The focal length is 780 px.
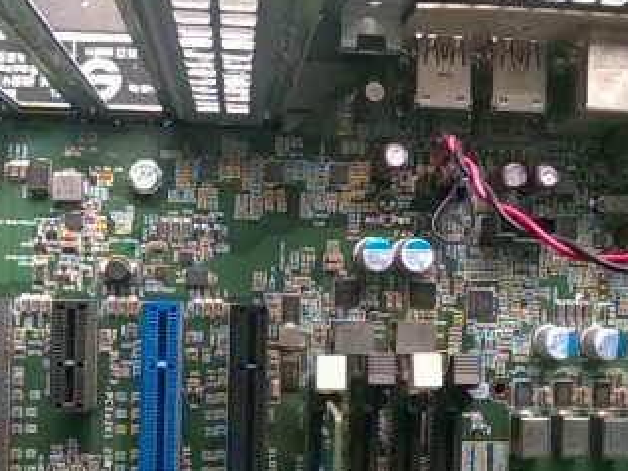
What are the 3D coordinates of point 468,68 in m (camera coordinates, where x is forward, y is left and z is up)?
(0.181, -0.035, 0.038)

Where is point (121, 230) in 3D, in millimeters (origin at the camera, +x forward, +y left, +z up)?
(188, 46, 1)

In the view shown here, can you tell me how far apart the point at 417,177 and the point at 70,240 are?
86mm

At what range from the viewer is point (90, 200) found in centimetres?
18.7

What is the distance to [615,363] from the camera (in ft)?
0.649

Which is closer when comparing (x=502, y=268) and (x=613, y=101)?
(x=613, y=101)

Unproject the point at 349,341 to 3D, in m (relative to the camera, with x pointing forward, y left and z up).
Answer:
(0.187, -0.009, -0.026)

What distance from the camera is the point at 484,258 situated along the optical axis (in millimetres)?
196

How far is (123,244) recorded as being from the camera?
7.39 inches

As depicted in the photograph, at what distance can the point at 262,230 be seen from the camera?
0.191 metres

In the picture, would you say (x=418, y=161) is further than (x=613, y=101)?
Yes

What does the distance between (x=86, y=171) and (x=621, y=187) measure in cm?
13.4

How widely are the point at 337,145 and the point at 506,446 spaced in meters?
0.086

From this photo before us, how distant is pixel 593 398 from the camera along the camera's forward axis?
7.72 inches

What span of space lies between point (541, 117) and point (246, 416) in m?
0.101

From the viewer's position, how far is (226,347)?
0.619 feet

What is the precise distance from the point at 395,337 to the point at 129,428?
2.67 inches

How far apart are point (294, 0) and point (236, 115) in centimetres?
7.7

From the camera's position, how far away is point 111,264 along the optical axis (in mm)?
187

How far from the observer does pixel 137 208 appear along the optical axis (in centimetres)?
18.9
